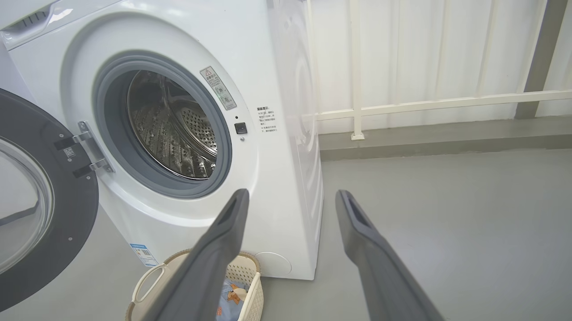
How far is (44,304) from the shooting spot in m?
0.668

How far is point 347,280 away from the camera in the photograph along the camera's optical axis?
58.5cm

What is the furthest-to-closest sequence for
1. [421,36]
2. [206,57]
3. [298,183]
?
[421,36] > [298,183] > [206,57]

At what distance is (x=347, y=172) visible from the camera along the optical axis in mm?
1088

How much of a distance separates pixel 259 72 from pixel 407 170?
0.914 m

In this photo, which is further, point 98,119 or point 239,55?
point 98,119

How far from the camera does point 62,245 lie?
477mm

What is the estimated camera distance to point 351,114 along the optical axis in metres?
1.161

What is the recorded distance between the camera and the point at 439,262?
58.5 cm

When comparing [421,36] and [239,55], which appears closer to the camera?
[239,55]

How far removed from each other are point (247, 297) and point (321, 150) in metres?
0.863

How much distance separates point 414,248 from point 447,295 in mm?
145

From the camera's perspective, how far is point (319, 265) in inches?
25.23

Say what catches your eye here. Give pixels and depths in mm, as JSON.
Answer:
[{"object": "white railing", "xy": [425, 104], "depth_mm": 1079}]

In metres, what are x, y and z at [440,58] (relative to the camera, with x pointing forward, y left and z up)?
(1.001, -0.736, 0.488)

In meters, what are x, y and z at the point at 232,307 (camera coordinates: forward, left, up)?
(0.485, 0.113, -0.325)

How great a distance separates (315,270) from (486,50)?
3.895 ft

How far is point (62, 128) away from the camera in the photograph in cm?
45.9
